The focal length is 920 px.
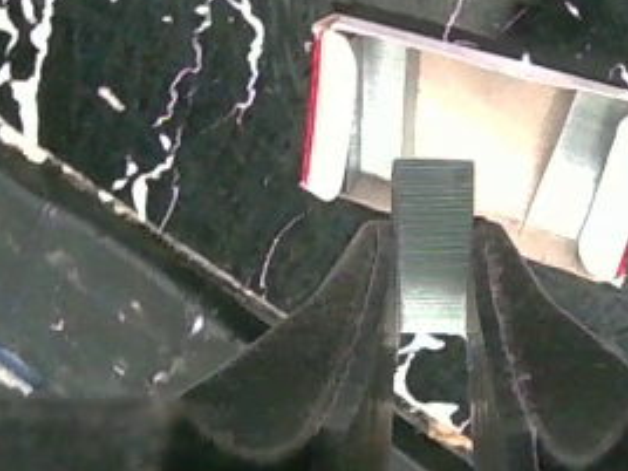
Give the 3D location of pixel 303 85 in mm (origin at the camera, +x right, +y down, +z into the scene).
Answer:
(-2, -33, 203)

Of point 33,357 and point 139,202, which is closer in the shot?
point 139,202

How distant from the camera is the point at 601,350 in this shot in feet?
0.302

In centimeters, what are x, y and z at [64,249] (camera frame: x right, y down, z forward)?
(-6.8, 0.3, 26.7)

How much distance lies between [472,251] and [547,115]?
58 mm

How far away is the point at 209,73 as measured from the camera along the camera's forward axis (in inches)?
8.33

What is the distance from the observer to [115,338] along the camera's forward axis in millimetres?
276

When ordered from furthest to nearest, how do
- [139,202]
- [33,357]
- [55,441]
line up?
[33,357] → [139,202] → [55,441]

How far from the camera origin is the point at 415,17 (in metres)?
0.184

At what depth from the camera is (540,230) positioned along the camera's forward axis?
19.5 cm

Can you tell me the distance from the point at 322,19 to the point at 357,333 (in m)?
0.108

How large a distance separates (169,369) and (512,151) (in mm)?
129

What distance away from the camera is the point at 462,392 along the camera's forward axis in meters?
0.230

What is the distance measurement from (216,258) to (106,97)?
4.8 cm

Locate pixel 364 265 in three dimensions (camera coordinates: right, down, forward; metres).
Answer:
(0.007, 0.004, 0.124)

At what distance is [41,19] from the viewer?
22.3cm

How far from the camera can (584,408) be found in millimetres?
76

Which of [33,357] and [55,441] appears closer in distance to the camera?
[55,441]

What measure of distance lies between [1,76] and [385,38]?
106 mm

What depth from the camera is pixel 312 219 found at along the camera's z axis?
221 mm

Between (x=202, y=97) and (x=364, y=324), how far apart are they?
0.124m

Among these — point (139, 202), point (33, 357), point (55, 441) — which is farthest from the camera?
point (33, 357)
